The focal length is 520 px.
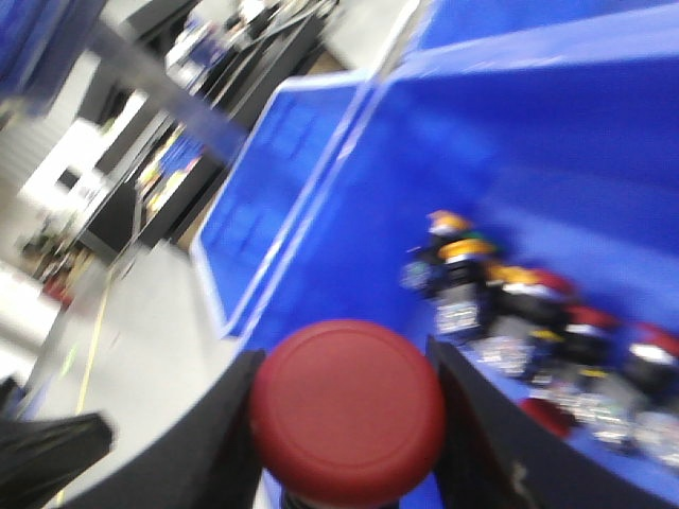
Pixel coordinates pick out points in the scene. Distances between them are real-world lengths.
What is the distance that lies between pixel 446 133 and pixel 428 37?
0.294ft

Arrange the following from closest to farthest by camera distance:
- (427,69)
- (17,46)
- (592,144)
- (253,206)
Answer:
(592,144) → (427,69) → (17,46) → (253,206)

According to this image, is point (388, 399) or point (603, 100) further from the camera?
point (603, 100)

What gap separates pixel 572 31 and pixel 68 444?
0.356 meters

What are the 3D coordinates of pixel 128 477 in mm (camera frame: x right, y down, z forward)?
(-27, 31, 69)

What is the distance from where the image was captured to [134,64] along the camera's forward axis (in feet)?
2.848

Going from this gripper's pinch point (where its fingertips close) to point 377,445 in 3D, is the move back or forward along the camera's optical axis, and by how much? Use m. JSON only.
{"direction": "back", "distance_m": 0.028}

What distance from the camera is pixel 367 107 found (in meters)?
0.542

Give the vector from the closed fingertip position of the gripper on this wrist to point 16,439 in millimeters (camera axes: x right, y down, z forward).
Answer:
(-177, 76, 170)

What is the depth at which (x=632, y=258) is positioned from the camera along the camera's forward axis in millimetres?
379

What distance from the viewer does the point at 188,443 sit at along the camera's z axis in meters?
0.077

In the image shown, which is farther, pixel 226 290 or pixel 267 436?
pixel 226 290

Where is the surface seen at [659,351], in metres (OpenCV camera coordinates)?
(0.188, 0.064, 0.307)

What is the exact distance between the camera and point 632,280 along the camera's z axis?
1.219 ft

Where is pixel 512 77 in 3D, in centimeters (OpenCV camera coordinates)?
(11.5, -10.7, 34.2)

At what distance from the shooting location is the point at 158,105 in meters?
0.902

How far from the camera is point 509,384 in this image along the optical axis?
16.51 inches

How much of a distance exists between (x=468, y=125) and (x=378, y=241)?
0.140m

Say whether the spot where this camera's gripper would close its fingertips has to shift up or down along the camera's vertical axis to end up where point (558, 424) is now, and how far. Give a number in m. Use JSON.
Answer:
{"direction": "down", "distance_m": 0.080}

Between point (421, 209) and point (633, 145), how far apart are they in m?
0.221

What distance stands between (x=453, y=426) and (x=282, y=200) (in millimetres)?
889

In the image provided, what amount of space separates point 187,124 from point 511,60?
2.303 feet

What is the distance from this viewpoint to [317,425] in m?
0.090

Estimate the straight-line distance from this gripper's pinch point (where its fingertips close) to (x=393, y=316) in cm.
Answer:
44.3

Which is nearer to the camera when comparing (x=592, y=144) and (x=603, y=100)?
(x=603, y=100)

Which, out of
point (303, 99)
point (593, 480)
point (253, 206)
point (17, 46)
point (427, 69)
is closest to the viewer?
point (593, 480)

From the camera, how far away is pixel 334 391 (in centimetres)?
9.4
